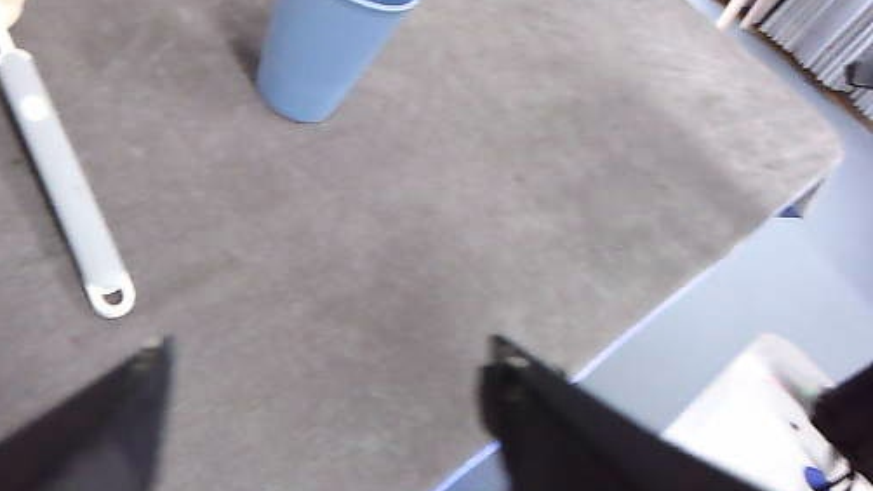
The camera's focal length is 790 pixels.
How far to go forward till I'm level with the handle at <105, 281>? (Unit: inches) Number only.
9.2
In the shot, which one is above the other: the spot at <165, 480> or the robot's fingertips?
the robot's fingertips
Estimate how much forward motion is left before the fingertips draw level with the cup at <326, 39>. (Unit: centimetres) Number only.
37.2
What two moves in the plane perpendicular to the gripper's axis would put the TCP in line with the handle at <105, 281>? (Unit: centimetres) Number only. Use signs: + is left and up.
(10.7, -9.4)
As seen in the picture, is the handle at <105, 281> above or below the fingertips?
above
